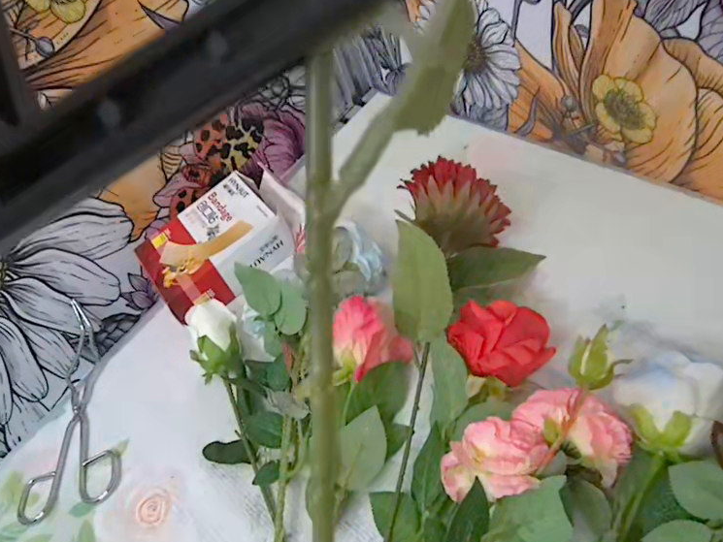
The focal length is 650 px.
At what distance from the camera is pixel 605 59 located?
0.548 m

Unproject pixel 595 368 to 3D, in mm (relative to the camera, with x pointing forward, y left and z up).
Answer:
(395, -144, -59)

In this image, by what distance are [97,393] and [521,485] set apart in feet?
1.430

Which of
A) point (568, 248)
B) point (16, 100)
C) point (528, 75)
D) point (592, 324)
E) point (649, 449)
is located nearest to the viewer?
point (16, 100)

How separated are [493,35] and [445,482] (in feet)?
1.262

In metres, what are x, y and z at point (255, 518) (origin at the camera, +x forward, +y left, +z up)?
(0.479, 0.081, -0.179)

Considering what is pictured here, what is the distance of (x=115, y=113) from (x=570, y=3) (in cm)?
52.7

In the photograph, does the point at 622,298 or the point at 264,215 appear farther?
the point at 264,215

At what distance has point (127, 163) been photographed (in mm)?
82

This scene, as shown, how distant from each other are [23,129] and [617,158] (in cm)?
59.8

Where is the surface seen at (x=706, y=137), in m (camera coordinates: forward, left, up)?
(0.522, -0.266, 0.091)

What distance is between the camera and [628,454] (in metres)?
0.385

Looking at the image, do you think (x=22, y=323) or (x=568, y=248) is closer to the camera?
(x=568, y=248)

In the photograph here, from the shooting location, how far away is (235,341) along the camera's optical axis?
1.867ft

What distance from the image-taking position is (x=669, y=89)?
1.710 ft

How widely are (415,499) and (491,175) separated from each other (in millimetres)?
311

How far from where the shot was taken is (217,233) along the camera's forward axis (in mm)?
643

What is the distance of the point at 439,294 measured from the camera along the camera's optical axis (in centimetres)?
48.9

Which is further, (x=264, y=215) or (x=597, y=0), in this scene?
(x=264, y=215)

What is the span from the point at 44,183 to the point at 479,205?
0.476m

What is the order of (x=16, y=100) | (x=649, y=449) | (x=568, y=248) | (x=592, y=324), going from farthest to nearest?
1. (x=568, y=248)
2. (x=592, y=324)
3. (x=649, y=449)
4. (x=16, y=100)

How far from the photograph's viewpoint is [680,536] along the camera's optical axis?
339 millimetres

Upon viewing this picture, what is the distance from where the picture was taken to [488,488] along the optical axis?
1.220 ft
